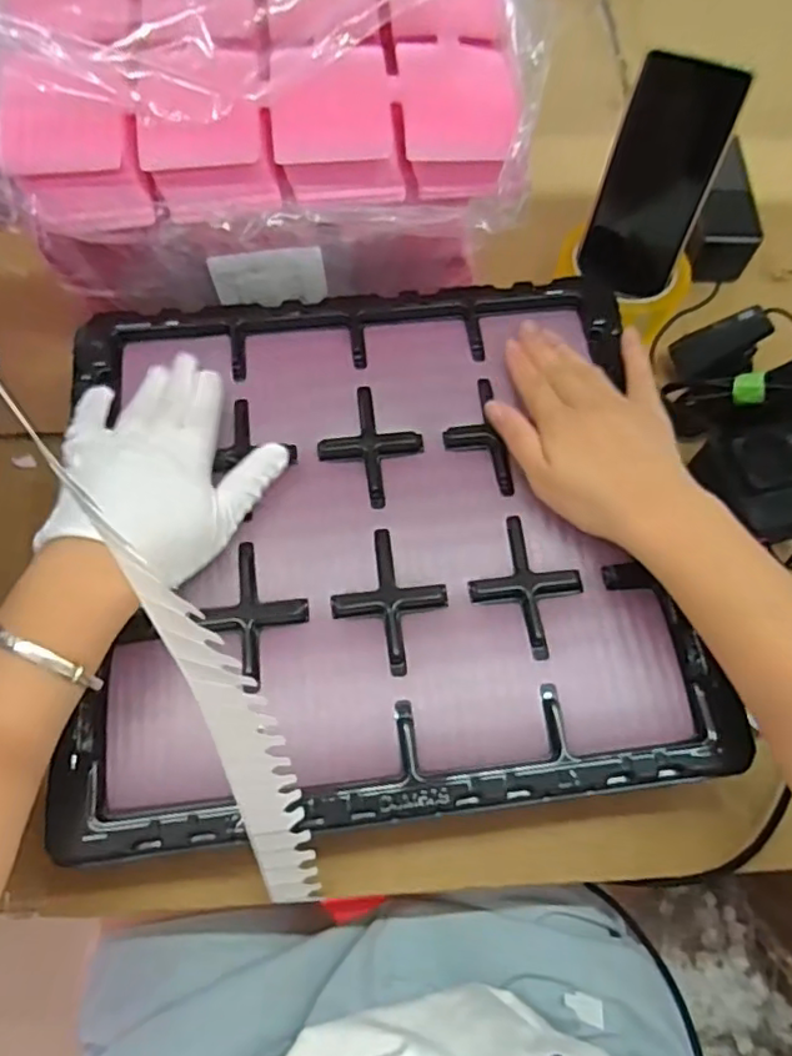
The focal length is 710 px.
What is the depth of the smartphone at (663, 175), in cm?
54.0
